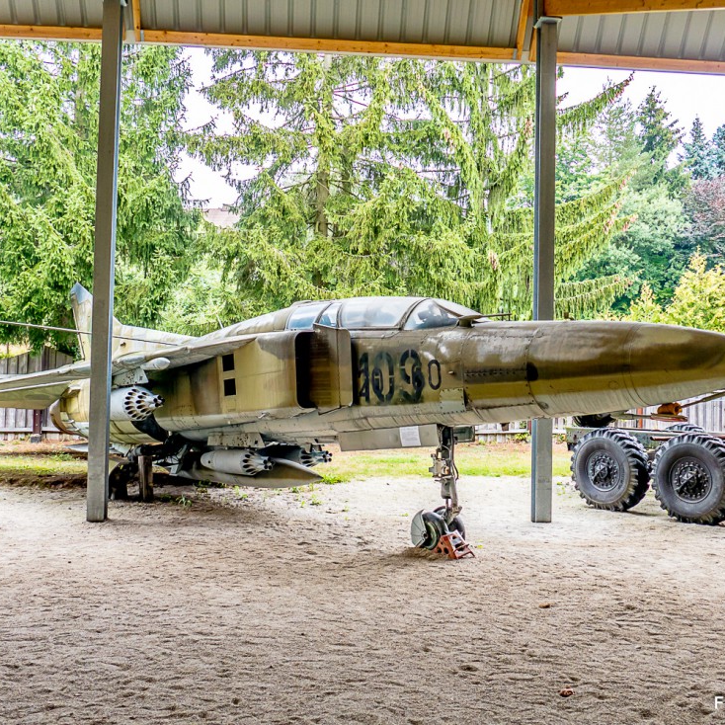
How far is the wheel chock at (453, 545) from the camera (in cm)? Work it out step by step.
Opposite edges: (435, 550), (473, 551)
Actual span ≈ 33.6 cm
Apparent span = √((473 − 435)² + (551 − 550)²) = 38 px
Focal length ≈ 730 px
Distance from the camera = focal length × actual span / apparent span = 730 × 33.6 / 38 = 645.5 cm
